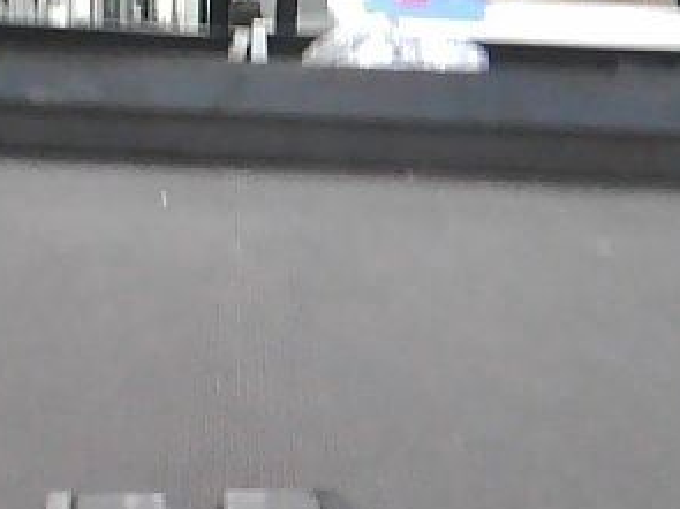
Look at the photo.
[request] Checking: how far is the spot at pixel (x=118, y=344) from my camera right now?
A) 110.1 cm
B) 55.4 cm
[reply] B
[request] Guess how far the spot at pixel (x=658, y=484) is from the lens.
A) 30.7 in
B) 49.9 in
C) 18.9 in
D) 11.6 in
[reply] C
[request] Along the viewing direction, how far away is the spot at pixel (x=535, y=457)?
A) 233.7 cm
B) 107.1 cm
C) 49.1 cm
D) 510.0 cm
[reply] C
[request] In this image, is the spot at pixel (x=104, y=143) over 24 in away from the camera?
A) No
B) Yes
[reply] B
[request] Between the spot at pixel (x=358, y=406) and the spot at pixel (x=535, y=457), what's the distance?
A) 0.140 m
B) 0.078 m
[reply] B
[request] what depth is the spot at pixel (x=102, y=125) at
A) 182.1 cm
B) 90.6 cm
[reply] B
